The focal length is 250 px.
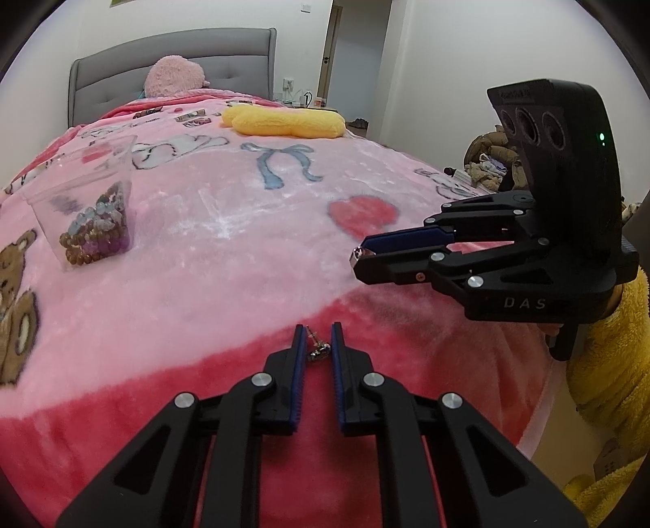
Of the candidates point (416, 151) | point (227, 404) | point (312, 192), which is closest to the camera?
point (227, 404)

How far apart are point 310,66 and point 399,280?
2.272 meters

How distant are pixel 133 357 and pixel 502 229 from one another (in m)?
0.224

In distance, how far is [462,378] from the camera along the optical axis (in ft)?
0.370

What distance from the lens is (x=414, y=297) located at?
15.4cm

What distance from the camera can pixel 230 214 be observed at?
0.203m

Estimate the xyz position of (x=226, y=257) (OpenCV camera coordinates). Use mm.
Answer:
(-64, -10, 159)

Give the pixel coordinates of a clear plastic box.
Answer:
(81,199)

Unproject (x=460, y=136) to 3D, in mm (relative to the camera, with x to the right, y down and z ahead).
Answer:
(1189, -1177, 1678)

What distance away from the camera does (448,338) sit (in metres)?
0.131

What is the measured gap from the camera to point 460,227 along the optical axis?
14.1cm

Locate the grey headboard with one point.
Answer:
[170, 49]

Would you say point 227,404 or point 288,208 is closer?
point 227,404

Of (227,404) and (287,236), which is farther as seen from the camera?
(287,236)

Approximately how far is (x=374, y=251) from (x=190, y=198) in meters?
0.183

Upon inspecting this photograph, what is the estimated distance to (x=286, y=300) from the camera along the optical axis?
14.3 cm

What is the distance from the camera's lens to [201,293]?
0.434 ft

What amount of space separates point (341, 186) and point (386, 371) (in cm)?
21.7

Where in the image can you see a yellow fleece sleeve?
(609, 365)

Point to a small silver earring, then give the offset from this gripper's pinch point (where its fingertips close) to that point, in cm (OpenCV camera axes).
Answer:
(318, 350), offset (-0.1, 0.3, -1.1)

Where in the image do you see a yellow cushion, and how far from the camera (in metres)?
[284,120], 0.460 metres

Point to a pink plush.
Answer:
(174,77)

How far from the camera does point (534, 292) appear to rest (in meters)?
0.070
